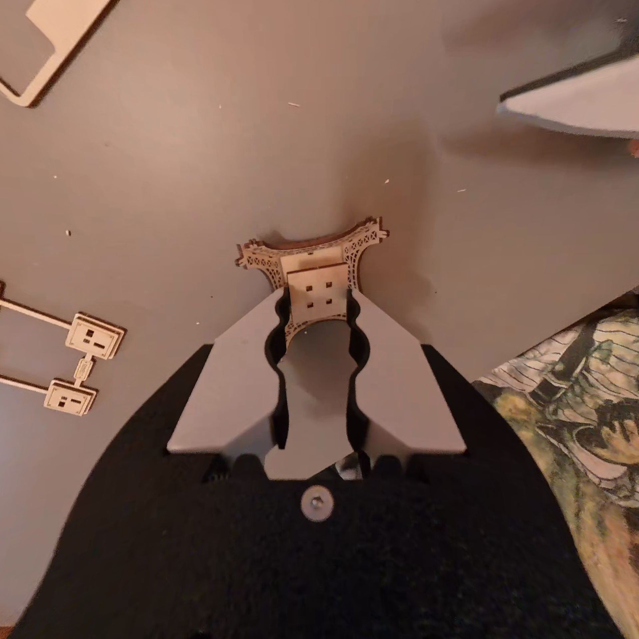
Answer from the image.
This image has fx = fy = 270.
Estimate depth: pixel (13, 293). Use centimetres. 14.6 cm
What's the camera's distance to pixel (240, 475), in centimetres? 5.7 cm
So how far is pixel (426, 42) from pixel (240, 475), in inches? 6.9 in
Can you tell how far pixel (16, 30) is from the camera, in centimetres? 9.8 cm
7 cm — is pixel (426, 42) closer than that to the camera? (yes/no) no
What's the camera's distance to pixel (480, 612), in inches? 1.5 in
